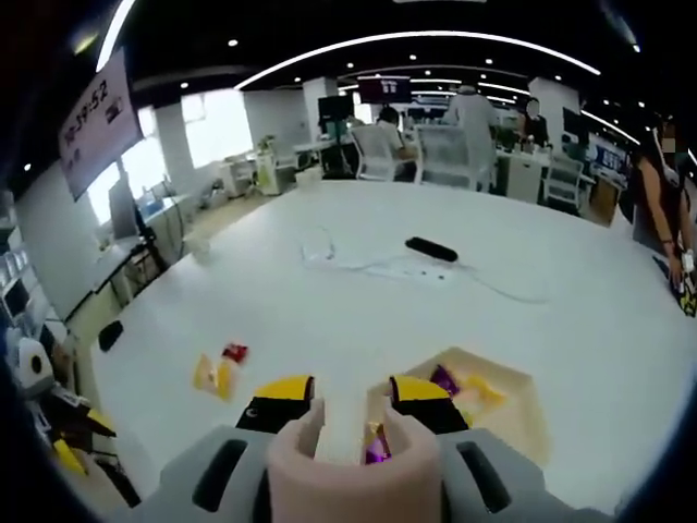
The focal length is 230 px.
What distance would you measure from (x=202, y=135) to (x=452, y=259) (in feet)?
17.613

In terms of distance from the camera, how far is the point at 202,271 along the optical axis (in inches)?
20.21

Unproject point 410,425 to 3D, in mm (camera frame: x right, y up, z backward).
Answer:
(19, -51, -62)

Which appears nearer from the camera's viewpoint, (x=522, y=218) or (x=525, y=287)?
(x=525, y=287)

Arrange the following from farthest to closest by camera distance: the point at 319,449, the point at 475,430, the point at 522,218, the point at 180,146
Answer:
the point at 180,146, the point at 522,218, the point at 319,449, the point at 475,430

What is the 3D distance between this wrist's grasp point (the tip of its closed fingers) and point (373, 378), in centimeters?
15.5

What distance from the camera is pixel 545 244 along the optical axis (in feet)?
1.462

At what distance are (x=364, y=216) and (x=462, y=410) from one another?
55.9cm

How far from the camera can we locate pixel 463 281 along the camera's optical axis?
38.2 centimetres

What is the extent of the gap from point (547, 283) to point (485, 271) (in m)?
0.145

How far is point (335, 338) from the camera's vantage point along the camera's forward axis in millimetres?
319

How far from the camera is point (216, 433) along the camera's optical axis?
1.89 inches

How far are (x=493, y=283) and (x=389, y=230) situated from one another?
288 mm

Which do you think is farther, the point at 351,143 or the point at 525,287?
the point at 351,143

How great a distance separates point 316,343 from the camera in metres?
0.314

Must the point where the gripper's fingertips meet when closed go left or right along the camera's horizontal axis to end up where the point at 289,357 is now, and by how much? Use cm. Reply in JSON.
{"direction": "left", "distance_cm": 9.9}

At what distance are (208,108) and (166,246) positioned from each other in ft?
13.164

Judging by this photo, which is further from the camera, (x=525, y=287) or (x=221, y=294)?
(x=221, y=294)

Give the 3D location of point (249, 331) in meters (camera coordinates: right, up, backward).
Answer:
(-0.166, -0.101, -0.341)

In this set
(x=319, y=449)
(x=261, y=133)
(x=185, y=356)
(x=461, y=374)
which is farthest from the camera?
(x=261, y=133)

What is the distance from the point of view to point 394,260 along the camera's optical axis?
0.456 m

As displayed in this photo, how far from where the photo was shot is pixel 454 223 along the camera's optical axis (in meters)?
0.566

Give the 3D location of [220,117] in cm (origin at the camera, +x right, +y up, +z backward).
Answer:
(-293.1, 340.1, -369.1)

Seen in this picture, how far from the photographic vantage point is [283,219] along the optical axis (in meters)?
0.712

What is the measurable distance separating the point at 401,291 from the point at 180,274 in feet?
1.919

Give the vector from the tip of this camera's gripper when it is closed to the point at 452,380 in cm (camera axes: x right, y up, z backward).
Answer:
(10.2, -7.0, -9.5)

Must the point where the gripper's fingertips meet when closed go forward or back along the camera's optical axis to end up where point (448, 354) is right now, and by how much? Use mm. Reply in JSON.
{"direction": "forward", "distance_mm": 114}
